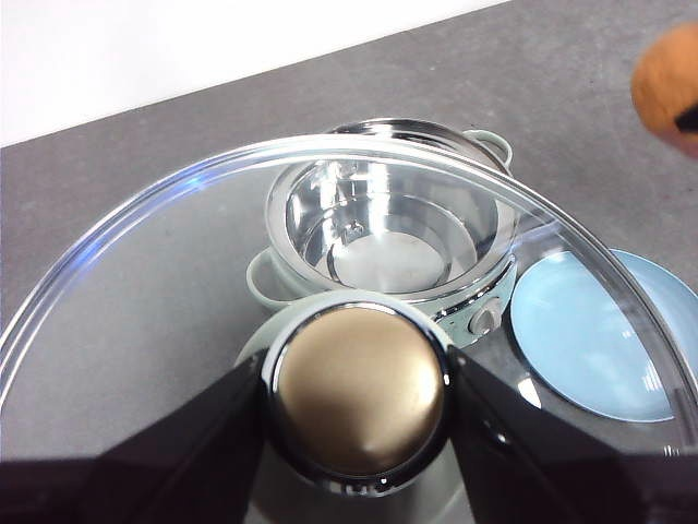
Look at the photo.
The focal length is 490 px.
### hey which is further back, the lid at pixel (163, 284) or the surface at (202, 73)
The surface at (202, 73)

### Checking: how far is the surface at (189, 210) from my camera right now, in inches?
25.5 in

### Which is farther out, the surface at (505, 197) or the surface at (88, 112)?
The surface at (88, 112)

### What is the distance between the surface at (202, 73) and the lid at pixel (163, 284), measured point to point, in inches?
16.2 in

